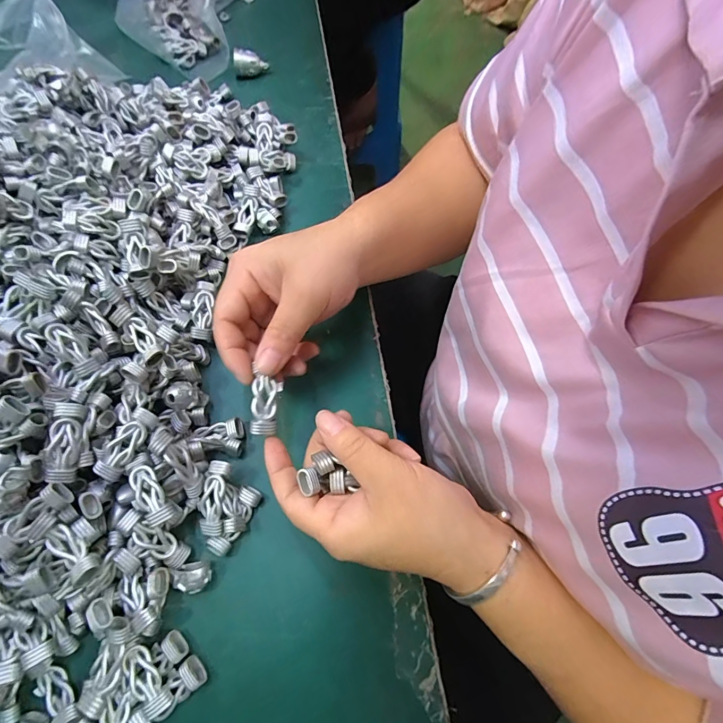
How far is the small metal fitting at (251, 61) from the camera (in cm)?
42.5
